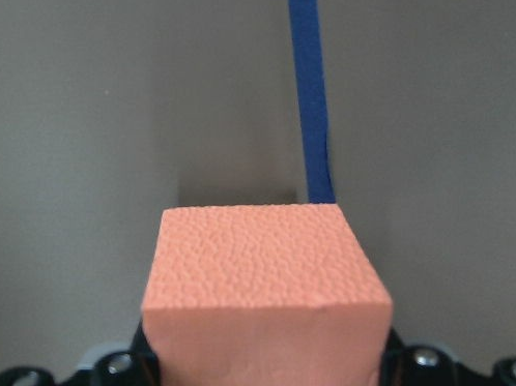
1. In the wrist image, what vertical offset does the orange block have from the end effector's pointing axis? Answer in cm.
2.6 up
